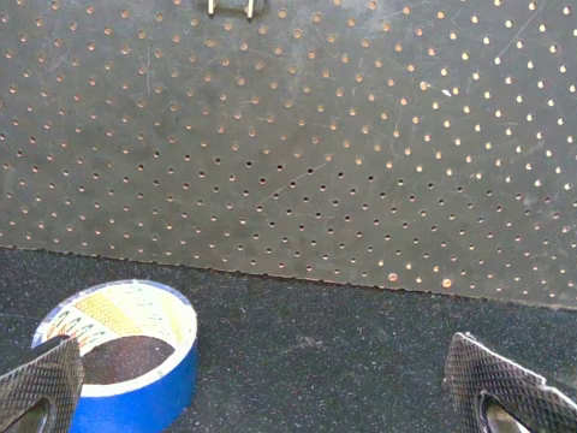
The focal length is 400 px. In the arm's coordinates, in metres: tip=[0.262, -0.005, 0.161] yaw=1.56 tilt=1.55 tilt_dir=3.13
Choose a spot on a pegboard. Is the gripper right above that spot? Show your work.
Pegboard: at (381, 143)
Spot straight below the gripper: below the picture
Offset right in the picture: about 0.093 m
Offset up in the picture: about 0.247 m
Picture right, in the arm's axes = (cos(yaw), sin(yaw)) = (cos(1.56), sin(1.56)) = (0.011, 1.000)
Picture up, in the arm's axes = (-sin(yaw), cos(yaw)) = (-1.000, 0.011)
Move = offset right * picture right + offset up * picture up = 0.093 * (0.011, 1.000) + 0.247 * (-1.000, 0.011) = (-0.246, 0.096) m
Goal = tip + move = (0.262, -0.005) + (-0.246, 0.096) = (0.016, 0.091) m
Distance to move = sqrt((-0.246)^2 + 0.096^2) = 0.264 m
Lined up (within 0.02 m)? 0.264 >= 0.02, so no
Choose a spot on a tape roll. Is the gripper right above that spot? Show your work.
Tape roll: at (130, 307)
Spot straight below the gripper: below the picture
Offset right in the picture: about -0.082 m
Offset up in the picture: about 0.130 m
Picture right, in the arm's axes = (cos(yaw), sin(yaw)) = (cos(1.56), sin(1.56)) = (0.011, 1.000)
Picture up, in the arm's axes = (-sin(yaw), cos(yaw)) = (-1.000, 0.011)
Move = offset right * picture right + offset up * picture up = -0.082 * (0.011, 1.000) + 0.130 * (-1.000, 0.011) = (-0.131, -0.081) m
Goal = tip + move = (0.262, -0.005) + (-0.131, -0.081) = (0.131, -0.086) m
Distance to move = sqrt((-0.131)^2 + (-0.081)^2) = 0.154 m
Lined up (within 0.02 m)? 0.154 >= 0.02, so no
